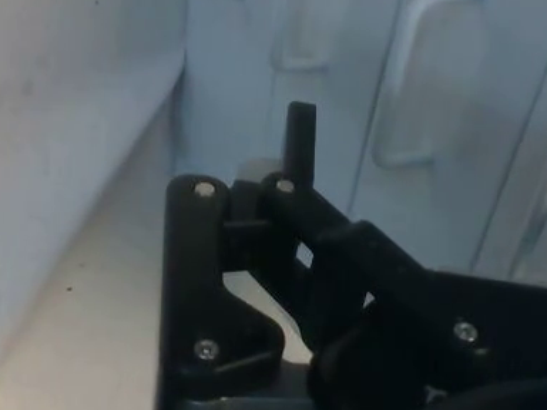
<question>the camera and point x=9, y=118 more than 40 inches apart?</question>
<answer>No</answer>
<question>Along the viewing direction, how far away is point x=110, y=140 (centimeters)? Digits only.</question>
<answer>49.7</answer>
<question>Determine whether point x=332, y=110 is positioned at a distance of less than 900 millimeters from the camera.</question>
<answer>Yes</answer>
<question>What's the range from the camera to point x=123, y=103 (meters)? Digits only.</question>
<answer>0.492</answer>
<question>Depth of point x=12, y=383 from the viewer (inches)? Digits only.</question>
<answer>22.7</answer>
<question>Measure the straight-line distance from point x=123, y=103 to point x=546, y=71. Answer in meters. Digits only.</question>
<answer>0.281</answer>
